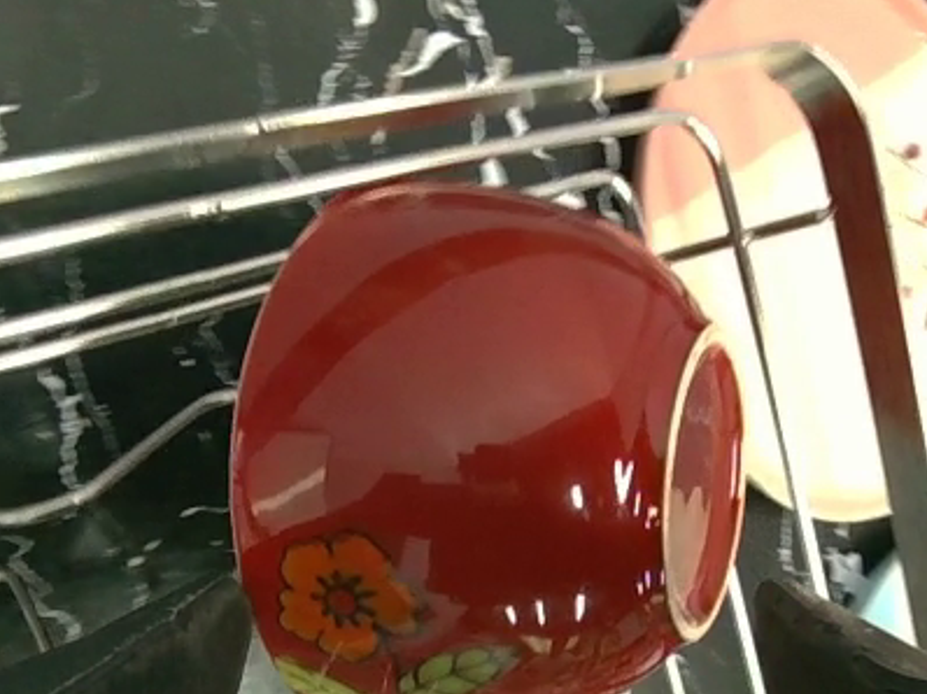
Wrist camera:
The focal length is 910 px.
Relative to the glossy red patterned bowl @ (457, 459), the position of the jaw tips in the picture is lower.
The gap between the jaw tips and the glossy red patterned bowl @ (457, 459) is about 3.3 centimetres.
